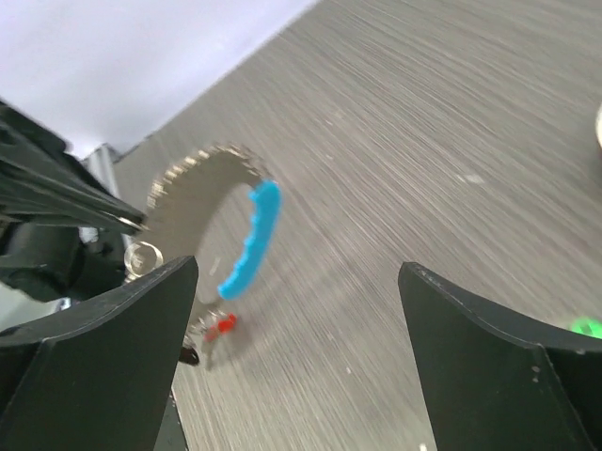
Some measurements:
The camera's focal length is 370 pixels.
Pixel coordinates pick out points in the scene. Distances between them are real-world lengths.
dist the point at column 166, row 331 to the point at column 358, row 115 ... 389 millimetres
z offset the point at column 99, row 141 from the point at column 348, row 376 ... 347 millimetres
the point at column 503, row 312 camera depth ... 91 millimetres
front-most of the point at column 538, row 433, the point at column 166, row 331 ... the point at column 538, row 433
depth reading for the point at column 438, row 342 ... 108 millimetres
